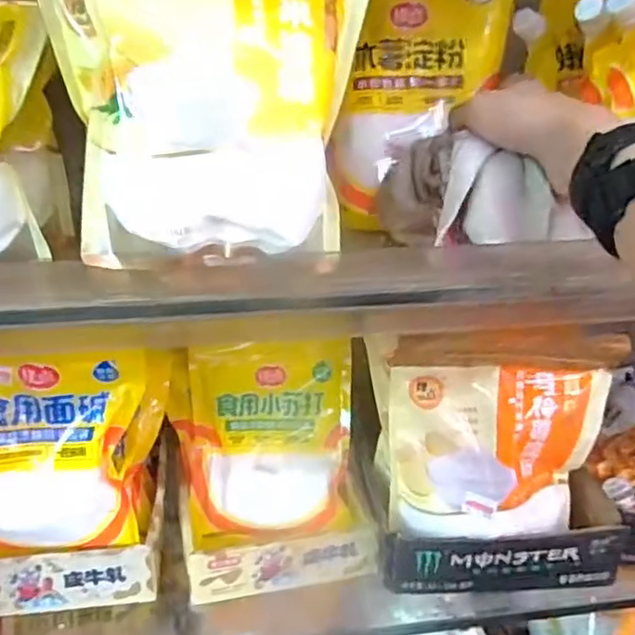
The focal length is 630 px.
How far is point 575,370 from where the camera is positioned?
17.99 inches

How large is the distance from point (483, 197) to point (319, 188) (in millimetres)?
127

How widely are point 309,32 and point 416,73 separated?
0.195m

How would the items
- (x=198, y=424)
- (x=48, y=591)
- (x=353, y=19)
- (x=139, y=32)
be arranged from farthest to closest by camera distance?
(x=198, y=424) → (x=48, y=591) → (x=353, y=19) → (x=139, y=32)

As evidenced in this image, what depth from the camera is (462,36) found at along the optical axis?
1.637ft

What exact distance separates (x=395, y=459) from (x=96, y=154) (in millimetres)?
300

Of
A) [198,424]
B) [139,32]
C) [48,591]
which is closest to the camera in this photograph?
[139,32]

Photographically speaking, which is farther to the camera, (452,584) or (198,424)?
(198,424)

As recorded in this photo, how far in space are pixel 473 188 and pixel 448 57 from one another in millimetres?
144

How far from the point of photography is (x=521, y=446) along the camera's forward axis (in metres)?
0.455

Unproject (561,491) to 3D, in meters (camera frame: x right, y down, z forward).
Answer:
(0.187, 0.134, 0.494)

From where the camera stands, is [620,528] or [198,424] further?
[198,424]

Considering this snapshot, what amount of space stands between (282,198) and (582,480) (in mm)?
365

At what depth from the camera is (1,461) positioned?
1.375 ft

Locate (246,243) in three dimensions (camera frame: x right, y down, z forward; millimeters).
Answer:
(-38, -39, 332)

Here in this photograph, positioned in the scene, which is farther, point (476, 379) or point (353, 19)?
point (476, 379)

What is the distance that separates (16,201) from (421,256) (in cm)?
25.3

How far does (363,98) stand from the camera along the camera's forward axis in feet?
1.640

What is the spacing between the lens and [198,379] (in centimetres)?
56.5

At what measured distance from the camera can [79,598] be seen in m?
0.451

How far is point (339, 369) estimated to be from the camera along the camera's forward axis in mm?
570

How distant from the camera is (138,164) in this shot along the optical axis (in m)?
0.312

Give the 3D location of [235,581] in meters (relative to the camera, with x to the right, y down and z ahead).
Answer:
(-0.062, 0.199, 0.470)
